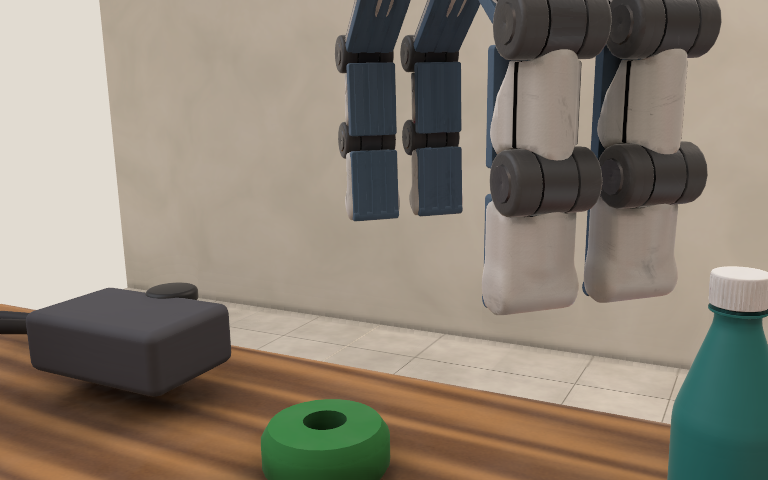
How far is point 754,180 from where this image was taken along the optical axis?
7.778 ft

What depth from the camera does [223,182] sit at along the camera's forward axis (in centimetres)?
339.8

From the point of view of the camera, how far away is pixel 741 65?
2.325m

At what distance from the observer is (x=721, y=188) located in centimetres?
242.1

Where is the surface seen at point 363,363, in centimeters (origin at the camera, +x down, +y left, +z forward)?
(45.7, 7.6, 271.1)

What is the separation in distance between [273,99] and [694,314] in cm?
189.2

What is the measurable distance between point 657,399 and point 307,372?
1.989 m

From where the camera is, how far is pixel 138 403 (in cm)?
58.7

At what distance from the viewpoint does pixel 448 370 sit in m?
2.626

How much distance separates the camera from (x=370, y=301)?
3148mm

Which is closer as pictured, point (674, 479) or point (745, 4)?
point (674, 479)

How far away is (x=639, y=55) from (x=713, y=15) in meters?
0.018

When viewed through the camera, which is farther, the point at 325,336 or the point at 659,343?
the point at 325,336

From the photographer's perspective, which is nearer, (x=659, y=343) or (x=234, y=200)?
(x=659, y=343)

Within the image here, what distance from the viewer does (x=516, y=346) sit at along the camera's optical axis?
9.346 feet

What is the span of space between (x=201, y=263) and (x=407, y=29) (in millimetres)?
1532

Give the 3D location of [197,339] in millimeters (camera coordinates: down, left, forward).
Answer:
(76, 143, 562)

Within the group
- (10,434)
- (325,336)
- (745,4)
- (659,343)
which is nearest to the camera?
(10,434)

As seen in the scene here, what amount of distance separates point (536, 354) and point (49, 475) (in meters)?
2.430

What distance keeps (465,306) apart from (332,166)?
2.663ft

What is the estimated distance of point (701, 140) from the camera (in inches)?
95.31

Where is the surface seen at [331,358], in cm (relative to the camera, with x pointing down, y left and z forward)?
(44.7, 19.8, 276.8)

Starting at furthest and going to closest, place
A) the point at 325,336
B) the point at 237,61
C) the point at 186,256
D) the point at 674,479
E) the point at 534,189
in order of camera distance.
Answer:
the point at 186,256
the point at 237,61
the point at 325,336
the point at 674,479
the point at 534,189
